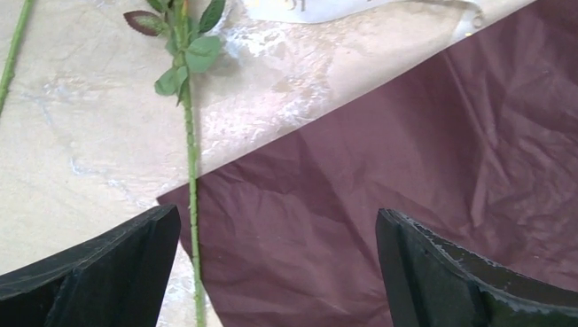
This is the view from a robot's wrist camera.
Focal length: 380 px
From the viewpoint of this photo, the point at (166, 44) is 308 millimetres away.
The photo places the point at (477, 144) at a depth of 292 millimetres.
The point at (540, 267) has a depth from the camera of 309 millimetres.
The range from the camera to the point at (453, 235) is 298 millimetres.
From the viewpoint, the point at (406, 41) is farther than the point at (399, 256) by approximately 182 millimetres.
